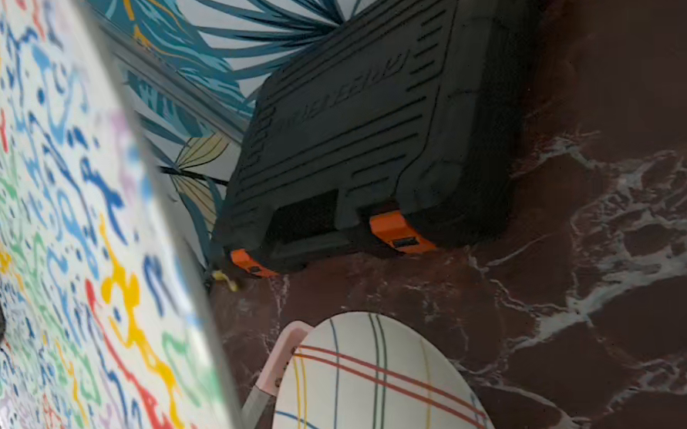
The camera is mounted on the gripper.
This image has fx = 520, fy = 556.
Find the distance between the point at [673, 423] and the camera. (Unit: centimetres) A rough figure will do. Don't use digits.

thirty-one centimetres

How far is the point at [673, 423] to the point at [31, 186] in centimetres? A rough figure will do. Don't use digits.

thirty-four centimetres

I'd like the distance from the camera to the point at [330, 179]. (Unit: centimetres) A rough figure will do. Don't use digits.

fifty-two centimetres

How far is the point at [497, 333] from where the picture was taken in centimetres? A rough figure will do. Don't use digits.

forty-one centimetres

